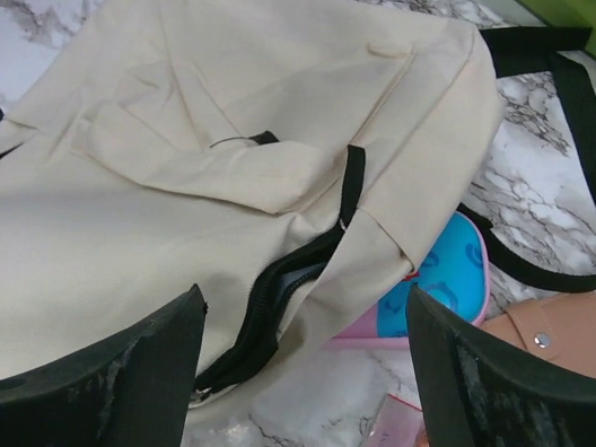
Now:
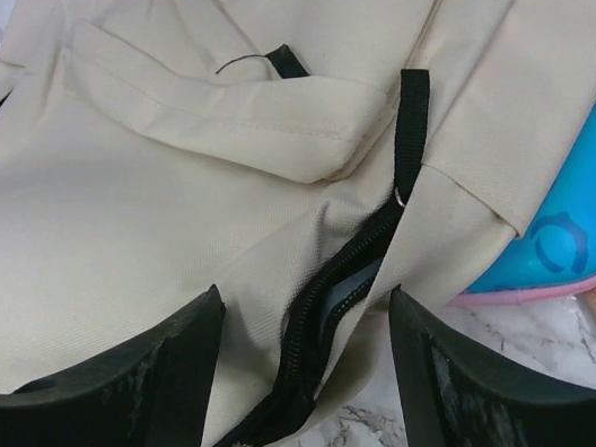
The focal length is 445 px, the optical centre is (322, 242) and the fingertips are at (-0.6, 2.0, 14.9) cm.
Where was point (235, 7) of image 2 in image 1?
[229, 111]
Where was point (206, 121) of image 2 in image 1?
[196, 174]
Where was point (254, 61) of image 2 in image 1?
[240, 142]
